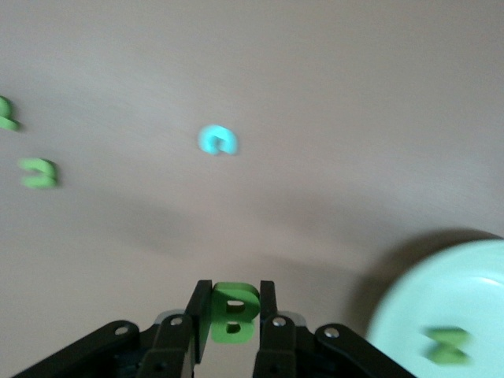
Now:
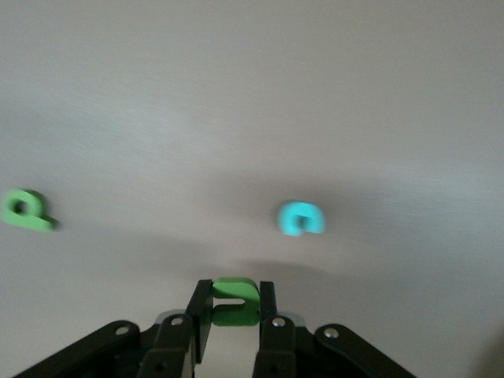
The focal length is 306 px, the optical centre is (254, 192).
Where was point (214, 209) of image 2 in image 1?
[140, 125]
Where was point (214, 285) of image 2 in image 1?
on the gripper
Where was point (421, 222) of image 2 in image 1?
[306, 155]
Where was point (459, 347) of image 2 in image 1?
[328, 263]
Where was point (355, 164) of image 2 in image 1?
[256, 101]
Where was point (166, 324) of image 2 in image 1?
on the gripper
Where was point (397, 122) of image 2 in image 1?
[294, 70]
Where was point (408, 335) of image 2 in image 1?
[287, 248]
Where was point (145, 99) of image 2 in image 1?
[93, 29]
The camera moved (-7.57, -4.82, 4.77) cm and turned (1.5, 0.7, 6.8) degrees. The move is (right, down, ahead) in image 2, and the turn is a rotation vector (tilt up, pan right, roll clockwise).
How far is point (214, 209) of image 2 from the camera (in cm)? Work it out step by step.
In image 1: (140, 125)
Lens distortion: small
Without the rotation = (140, 125) rotated by (-1.5, -0.7, -6.8) degrees = (130, 147)
Parallax in x = 130 - 214 = -84 px
Pixels from centre = 130 - 254 = -124 px
Depth = (focal length × move right - pixels from centre × move ahead) / parallax = (306 × (-7.57) - (-124) × 4.77) / (-84) = (-2316.42 - (-591.48)) / (-84) = -1724.94 / (-84) = 20.5 cm
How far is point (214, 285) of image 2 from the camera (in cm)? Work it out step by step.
In image 1: it moves with the camera, so can't triangulate
Depth ≈ 15.1 cm
